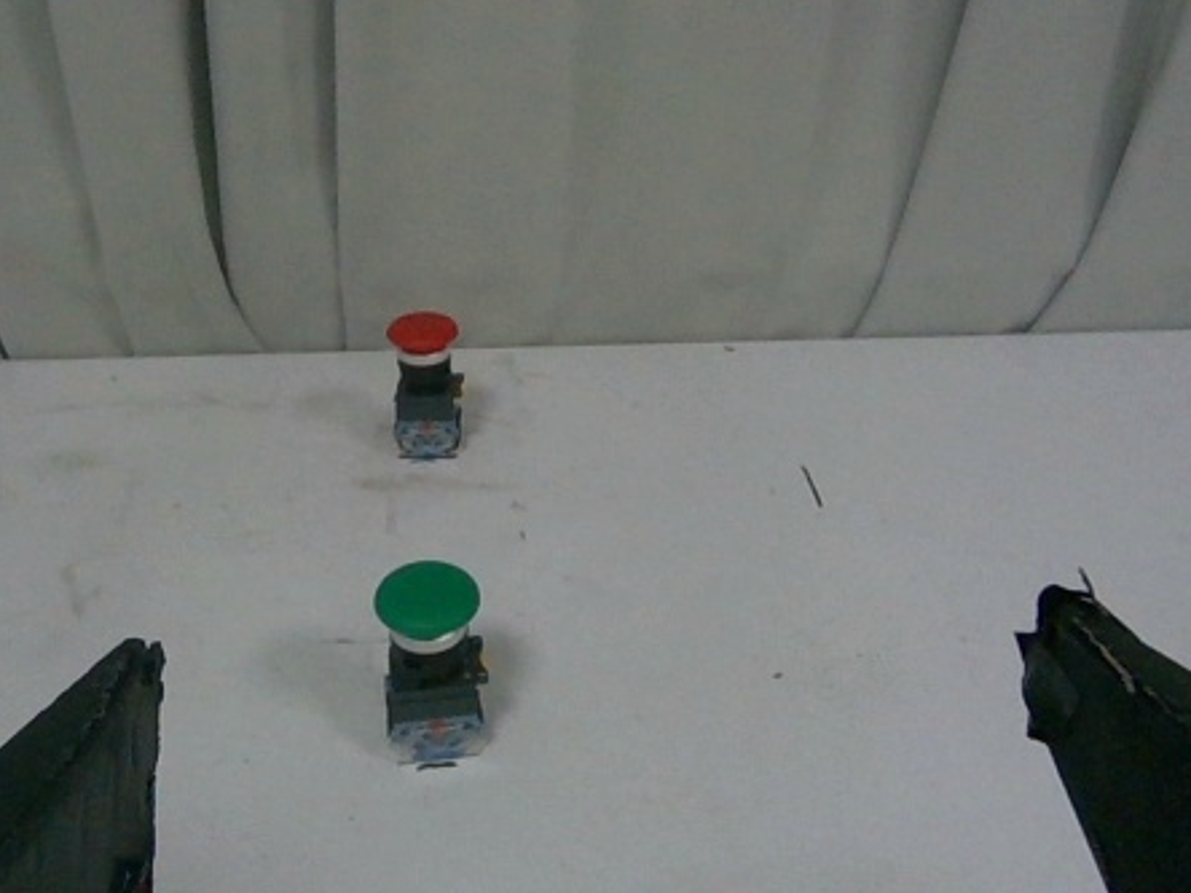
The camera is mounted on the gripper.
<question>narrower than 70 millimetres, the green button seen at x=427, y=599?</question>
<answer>Yes.</answer>
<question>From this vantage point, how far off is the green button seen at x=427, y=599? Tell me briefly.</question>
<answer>In this image, the depth of the green button seen at x=427, y=599 is roughly 378 millimetres.</answer>
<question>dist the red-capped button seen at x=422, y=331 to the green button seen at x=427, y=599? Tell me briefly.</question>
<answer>The red-capped button seen at x=422, y=331 and the green button seen at x=427, y=599 are 218 millimetres apart.</answer>
